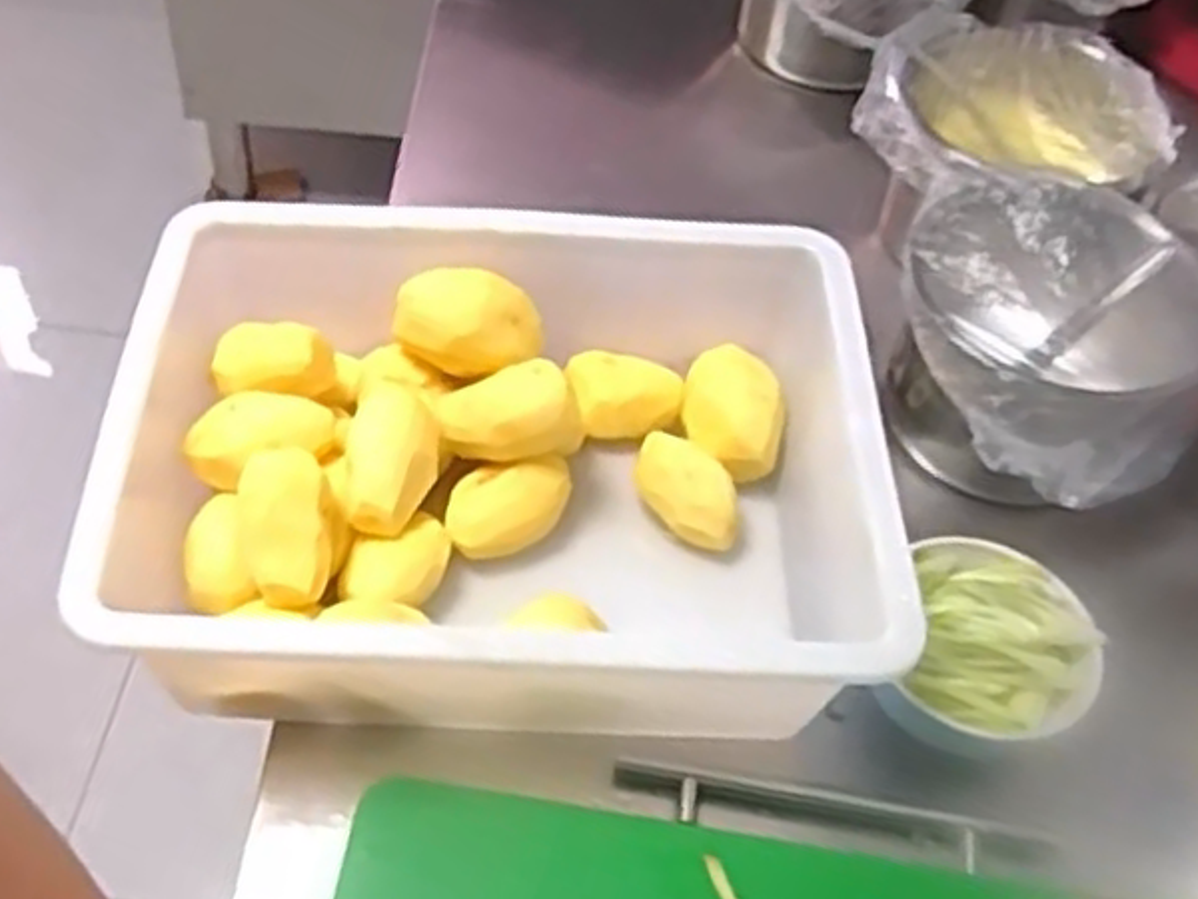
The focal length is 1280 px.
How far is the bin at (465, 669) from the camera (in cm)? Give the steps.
Edge pixels: (66, 549), (918, 593)
Real size ≈ 42.9 cm
Apparent size = sqrt((918 - 66)^2 + (593 - 549)^2) = 853 px
Distance from the camera = focal length * real size / apparent size = 1280 * 42.9 / 853 = 64.4 cm
